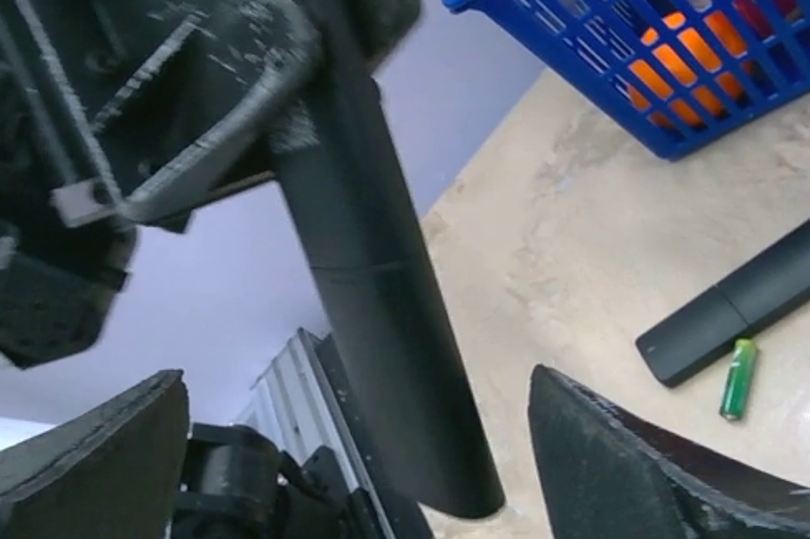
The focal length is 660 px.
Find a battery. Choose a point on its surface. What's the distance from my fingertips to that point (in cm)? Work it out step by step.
Where the fingertips would meet: at (355, 382), depth ≈ 14.9 cm
Battery: at (744, 355), depth ≈ 33.9 cm
Ahead = object depth - fingertip depth = 33.9 - 14.9 = 19.0 cm
Right of the fingertips ≈ 20.2 cm
Down from the fingertips ≈ 0.9 cm
Straight-line distance = √(ahead² + right² + down²) = √(19.0² + 20.2² + 0.9²) = 27.7 cm
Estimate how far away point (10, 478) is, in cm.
8.3
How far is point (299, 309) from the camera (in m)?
0.745
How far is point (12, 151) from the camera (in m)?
0.245
